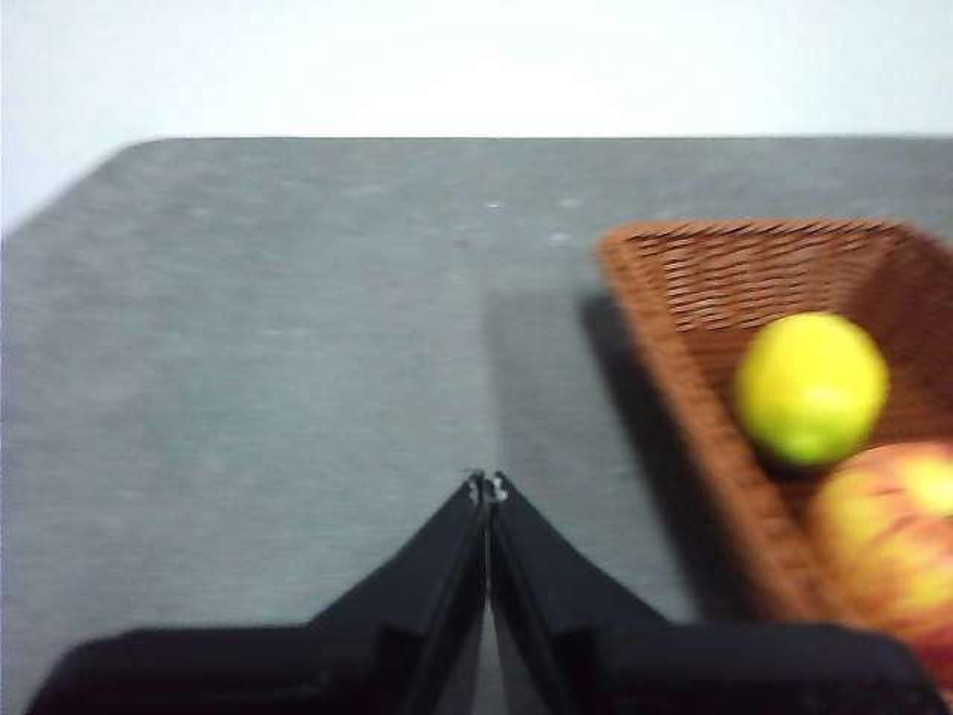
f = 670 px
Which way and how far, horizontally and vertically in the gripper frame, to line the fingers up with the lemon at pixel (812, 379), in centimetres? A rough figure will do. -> The gripper should go 13 centimetres right and 3 centimetres down.
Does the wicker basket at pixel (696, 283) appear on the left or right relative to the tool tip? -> right
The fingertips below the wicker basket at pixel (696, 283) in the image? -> Yes.
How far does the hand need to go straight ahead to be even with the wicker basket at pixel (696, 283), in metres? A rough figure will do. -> 0.26 metres more.
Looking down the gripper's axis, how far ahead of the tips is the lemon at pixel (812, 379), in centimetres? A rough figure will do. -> 13 centimetres along the approach axis.
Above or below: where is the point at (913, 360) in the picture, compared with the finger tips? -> The point at (913, 360) appears above the finger tips in the picture.
